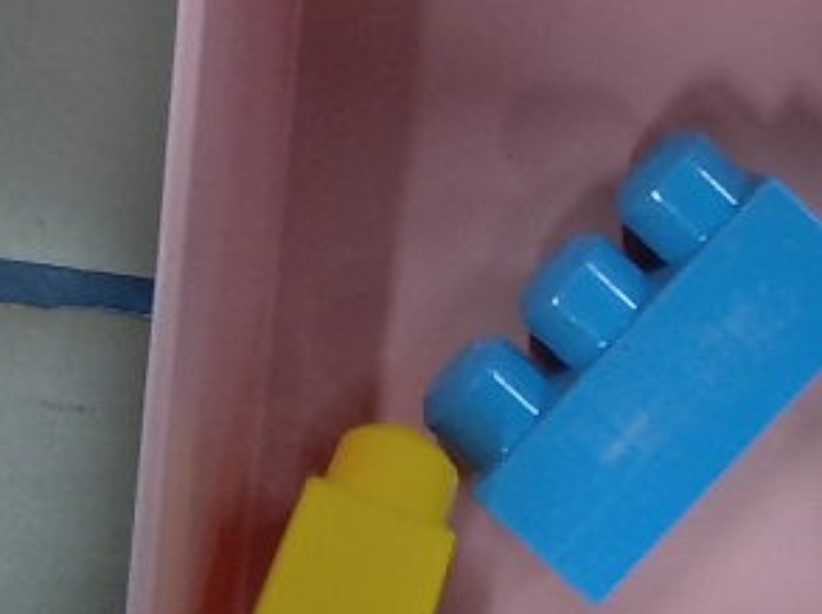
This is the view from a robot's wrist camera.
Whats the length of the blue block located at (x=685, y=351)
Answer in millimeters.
~94 mm

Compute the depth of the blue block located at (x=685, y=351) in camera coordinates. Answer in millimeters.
~280 mm

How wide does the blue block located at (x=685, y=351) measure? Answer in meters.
~0.058 m

